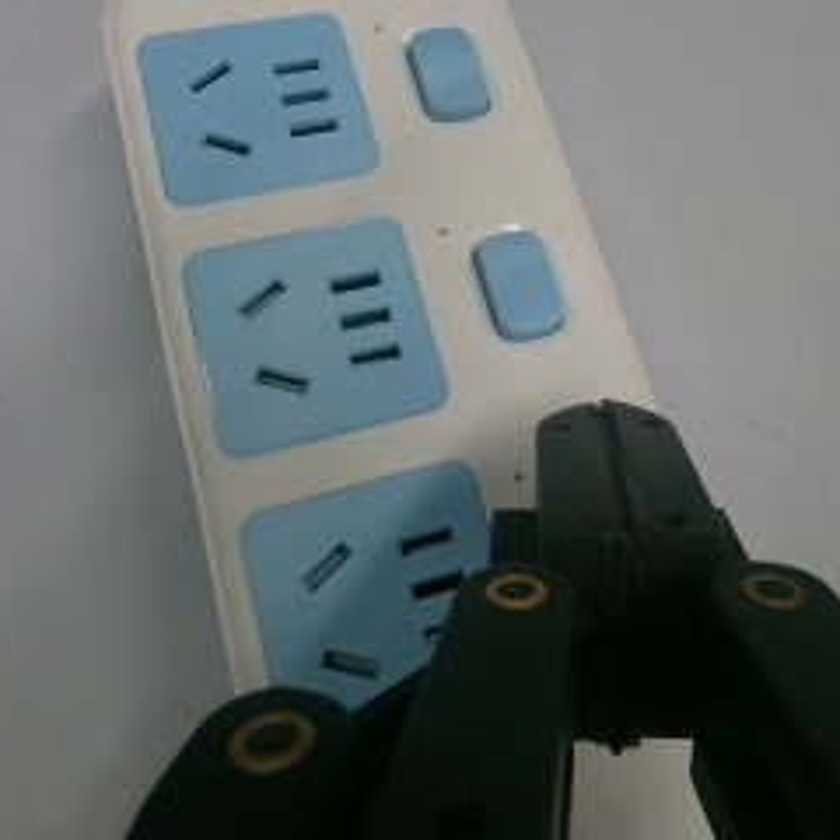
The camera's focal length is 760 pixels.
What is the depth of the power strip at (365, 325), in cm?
12.2
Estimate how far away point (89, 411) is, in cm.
13.9
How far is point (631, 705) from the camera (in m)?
0.078
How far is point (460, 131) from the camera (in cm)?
13.4
